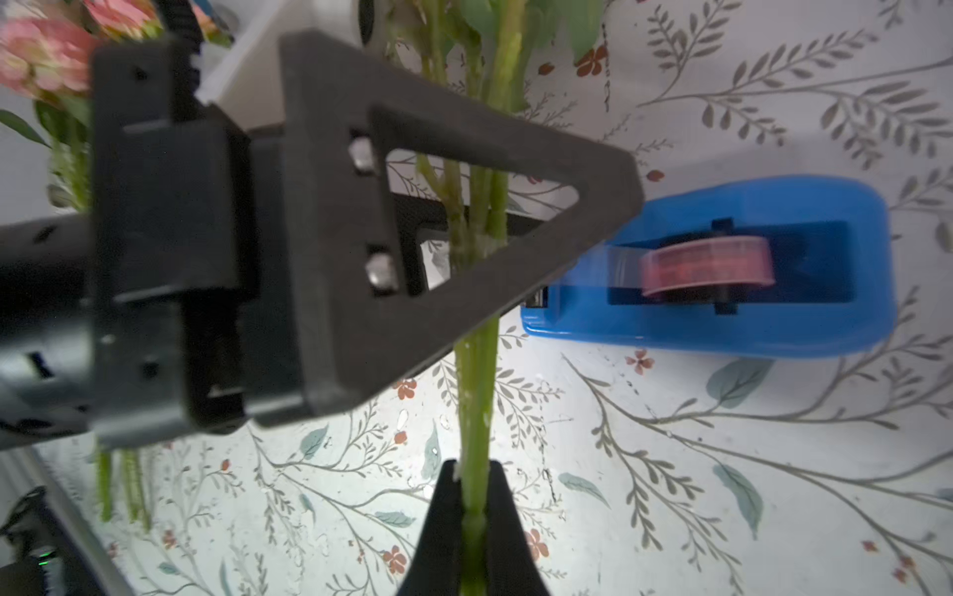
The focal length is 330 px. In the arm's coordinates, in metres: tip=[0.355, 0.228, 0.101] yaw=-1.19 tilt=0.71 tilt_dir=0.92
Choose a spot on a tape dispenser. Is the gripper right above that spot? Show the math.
Tape dispenser: pixel (773, 331)
Spot straight below the gripper: (540, 418)
Gap right in the image ≈ 0.082 m
Gap up in the image ≈ 0.041 m
Image right, in the arm's axes = (cos(yaw), sin(yaw)) = (cos(-1.19), sin(-1.19)) = (0.372, -0.928)
Image up, in the arm's axes = (-sin(yaw), cos(yaw)) = (0.928, 0.372)
Move = gap right × image right + gap up × image up = 0.082 × (0.372, -0.928) + 0.041 × (0.928, 0.372) = (0.069, -0.061) m
Target = tip + move = (0.355, 0.228) + (0.069, -0.061) = (0.424, 0.167) m
Distance to move = √(0.069² + (-0.061)²) = 0.092 m
Lined up (within 0.02 m)? 0.092 ≥ 0.02, so no
